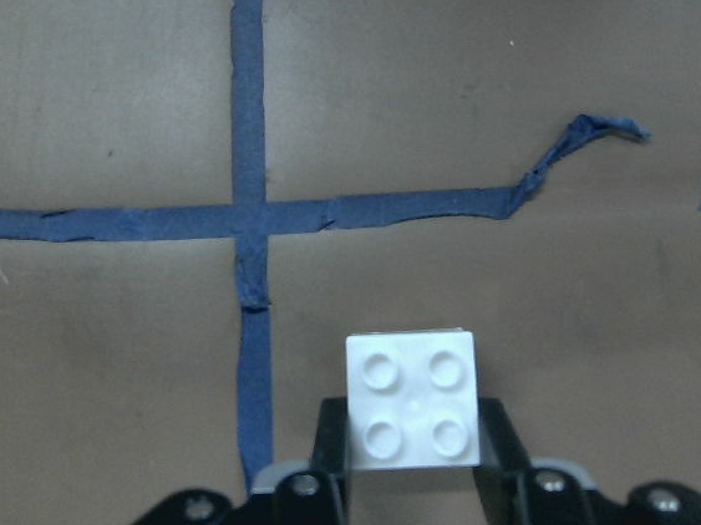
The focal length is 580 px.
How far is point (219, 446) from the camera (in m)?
0.16
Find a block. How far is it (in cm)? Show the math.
Pixel: (411, 381)
Edge pixels: (409, 332), (415, 466)
Size in the image = √((415 - 409)² + (466 - 332)²) = 134 px
True size ≈ 3.2 cm
Depth = focal length · true size / size in the image = 580 · 3.2 / 134 = 13.9 cm
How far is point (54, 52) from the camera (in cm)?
18.3
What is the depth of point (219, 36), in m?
0.18
